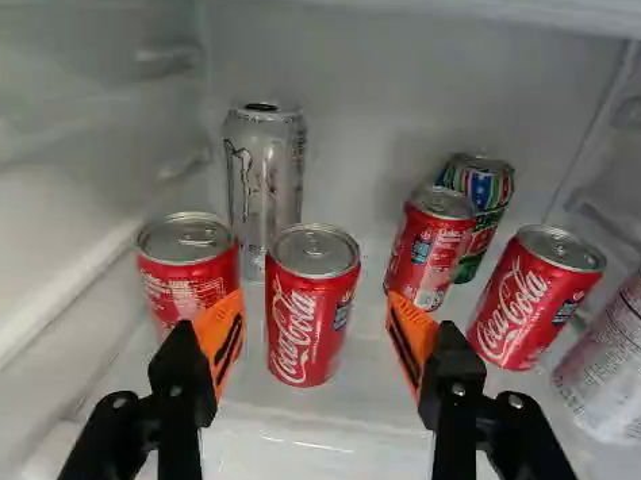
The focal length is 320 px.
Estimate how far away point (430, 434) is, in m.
0.21
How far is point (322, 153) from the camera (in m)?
0.33
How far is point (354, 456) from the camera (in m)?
0.20
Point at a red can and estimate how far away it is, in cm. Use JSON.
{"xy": [306, 340], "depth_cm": 19.4}
